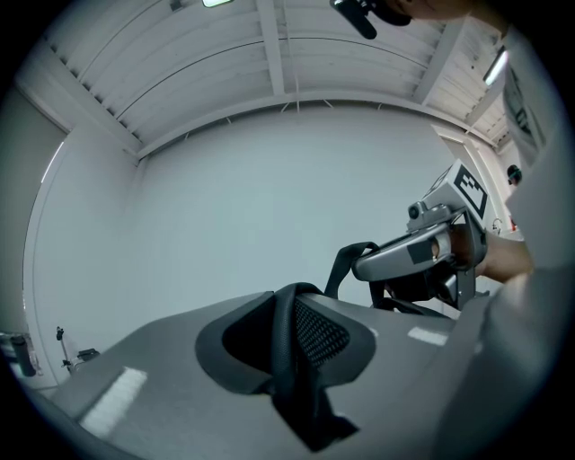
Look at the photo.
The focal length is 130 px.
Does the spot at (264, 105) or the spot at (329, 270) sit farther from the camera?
the spot at (264, 105)
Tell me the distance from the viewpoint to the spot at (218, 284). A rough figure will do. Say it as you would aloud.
thirty-three inches
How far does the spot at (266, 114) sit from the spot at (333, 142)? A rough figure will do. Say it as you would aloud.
thirty-two inches
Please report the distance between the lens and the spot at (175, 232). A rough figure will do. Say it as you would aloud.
thirty-eight inches
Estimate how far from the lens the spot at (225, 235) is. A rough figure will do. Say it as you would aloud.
thirty-six inches
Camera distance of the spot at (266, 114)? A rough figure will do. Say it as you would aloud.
forty-eight inches
